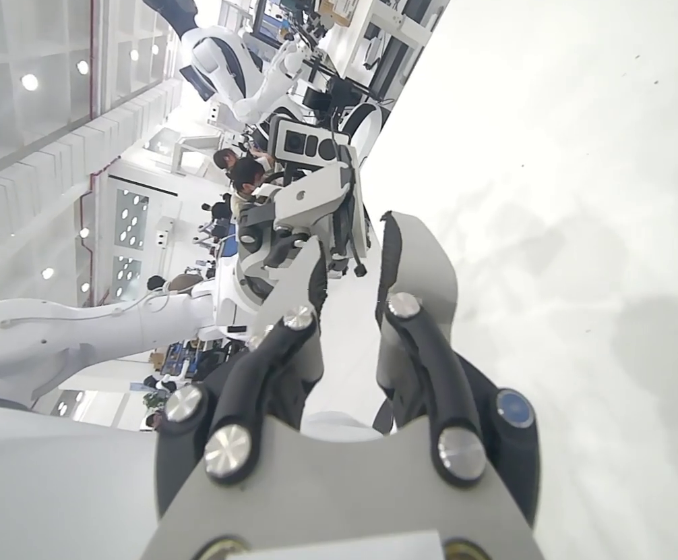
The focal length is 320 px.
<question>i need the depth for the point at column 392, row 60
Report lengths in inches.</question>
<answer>I'd estimate 75.9 in.</answer>
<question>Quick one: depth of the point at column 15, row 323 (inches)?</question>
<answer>16.9 in, roughly.</answer>
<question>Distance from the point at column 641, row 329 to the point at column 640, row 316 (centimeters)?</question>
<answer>Around 0.7 cm, point to point.</answer>
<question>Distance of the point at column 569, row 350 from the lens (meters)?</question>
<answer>About 0.191 m from the camera.</answer>
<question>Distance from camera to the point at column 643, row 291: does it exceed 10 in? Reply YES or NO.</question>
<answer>NO</answer>
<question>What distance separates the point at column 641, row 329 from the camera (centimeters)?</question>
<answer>Its depth is about 15.9 cm.</answer>
